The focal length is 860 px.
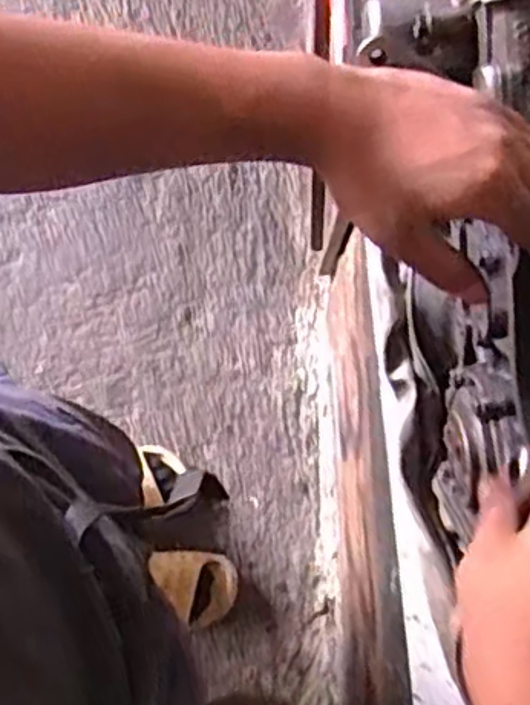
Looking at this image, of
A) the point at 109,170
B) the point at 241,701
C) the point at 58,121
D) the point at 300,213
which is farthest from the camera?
the point at 300,213

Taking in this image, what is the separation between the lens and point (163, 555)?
1298mm

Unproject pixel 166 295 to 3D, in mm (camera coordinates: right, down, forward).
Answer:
(-160, -92, 1386)

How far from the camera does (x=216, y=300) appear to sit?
1.39 m

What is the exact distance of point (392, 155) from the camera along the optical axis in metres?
0.39

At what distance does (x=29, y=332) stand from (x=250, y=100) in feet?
3.50

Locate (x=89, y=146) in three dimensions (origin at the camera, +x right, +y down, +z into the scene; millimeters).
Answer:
(-78, -91, 373)

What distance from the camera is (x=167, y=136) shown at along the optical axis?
38.4cm

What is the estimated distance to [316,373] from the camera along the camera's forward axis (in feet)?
4.41

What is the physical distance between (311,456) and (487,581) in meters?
1.03

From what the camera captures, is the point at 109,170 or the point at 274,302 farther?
the point at 274,302

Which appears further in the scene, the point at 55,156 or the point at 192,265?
the point at 192,265

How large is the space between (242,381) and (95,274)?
0.30 meters

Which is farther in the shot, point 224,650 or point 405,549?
point 224,650

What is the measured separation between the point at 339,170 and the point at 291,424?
3.206 feet

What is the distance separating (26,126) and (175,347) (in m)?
1.03

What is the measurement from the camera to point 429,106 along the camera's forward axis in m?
0.40

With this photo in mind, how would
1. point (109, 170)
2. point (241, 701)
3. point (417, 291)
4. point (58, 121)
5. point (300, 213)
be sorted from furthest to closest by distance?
point (300, 213)
point (241, 701)
point (417, 291)
point (109, 170)
point (58, 121)

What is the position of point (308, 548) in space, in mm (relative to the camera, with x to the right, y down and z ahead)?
(63, 286, 1304)

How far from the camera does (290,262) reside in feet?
4.54

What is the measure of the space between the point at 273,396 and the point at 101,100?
3.321 feet

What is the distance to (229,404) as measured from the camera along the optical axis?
1351mm

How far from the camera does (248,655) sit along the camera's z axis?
1295 mm
